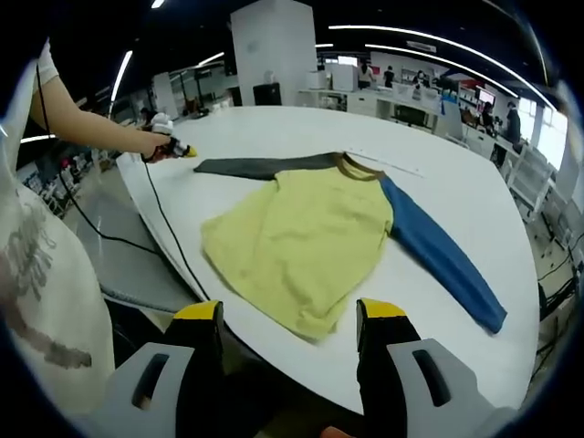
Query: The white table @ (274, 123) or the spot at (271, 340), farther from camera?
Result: white table @ (274, 123)
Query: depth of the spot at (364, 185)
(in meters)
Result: 0.423
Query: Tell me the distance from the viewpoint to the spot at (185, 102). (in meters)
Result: 4.678
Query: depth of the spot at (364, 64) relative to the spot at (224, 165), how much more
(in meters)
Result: 2.709
